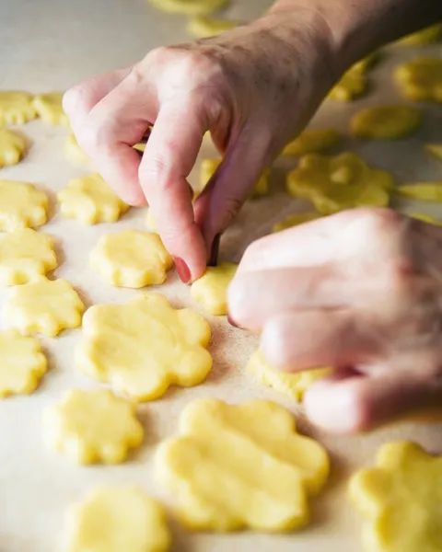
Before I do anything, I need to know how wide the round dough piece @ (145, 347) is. Somewhere near 0.061 meters.
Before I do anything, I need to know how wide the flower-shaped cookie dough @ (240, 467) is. Somewhere near 0.074 meters.
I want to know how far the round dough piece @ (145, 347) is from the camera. I'd estimate 0.552 meters.
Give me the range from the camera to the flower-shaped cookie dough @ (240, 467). It's 0.501 meters away.
